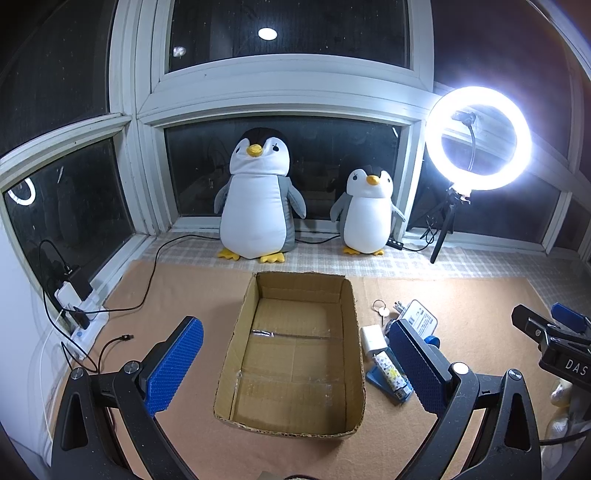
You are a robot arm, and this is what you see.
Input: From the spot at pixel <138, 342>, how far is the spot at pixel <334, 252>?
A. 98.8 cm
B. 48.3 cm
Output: B
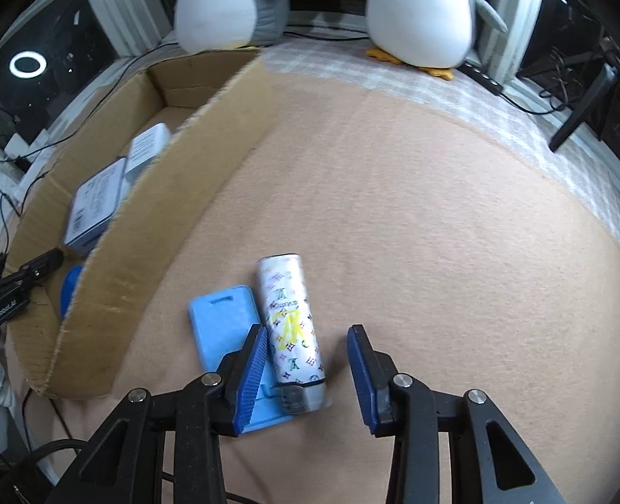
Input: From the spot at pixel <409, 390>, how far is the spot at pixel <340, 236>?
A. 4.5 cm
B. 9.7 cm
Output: B
